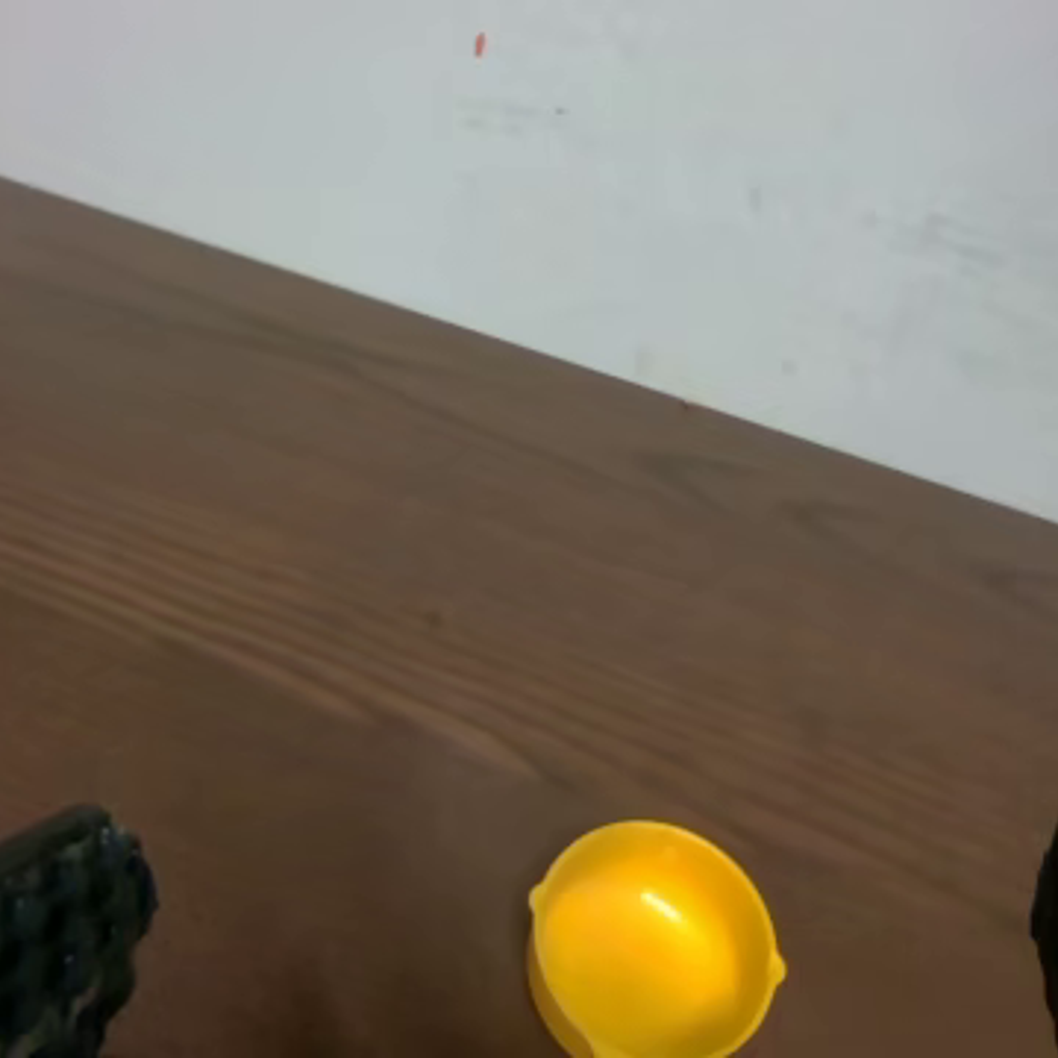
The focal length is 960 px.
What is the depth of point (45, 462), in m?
0.384
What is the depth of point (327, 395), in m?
0.489
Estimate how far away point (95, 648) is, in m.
0.311
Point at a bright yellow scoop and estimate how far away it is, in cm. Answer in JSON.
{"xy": [656, 965], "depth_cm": 26.3}
